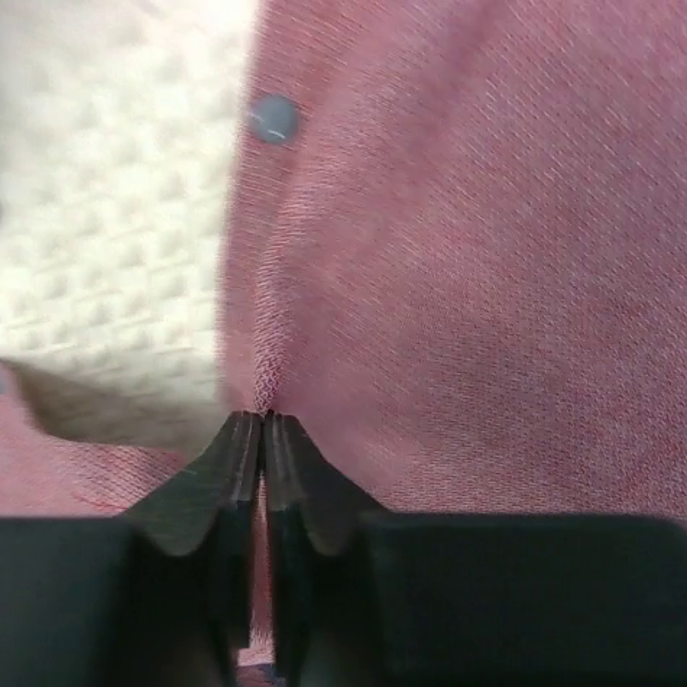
Operator: the snap how wide
(Unit: centimetres) Leave out the unit.
Robot: 1.2
Operator: What's the distance to the snap from the camera position? (Unit: centimetres) Leave out the unit.
Robot: 14.0
